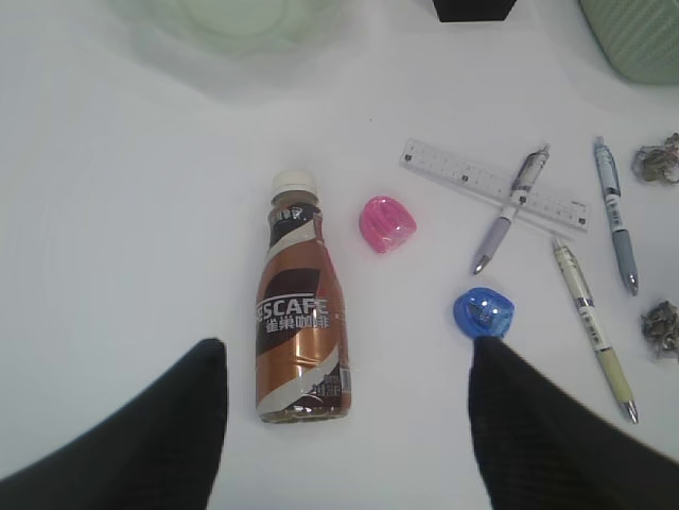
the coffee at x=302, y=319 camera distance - 31 cm
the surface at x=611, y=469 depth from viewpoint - 7 cm
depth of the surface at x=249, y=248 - 38 cm
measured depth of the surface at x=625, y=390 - 38 cm
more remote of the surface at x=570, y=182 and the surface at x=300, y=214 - the surface at x=570, y=182
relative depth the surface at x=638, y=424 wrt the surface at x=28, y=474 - 32 cm
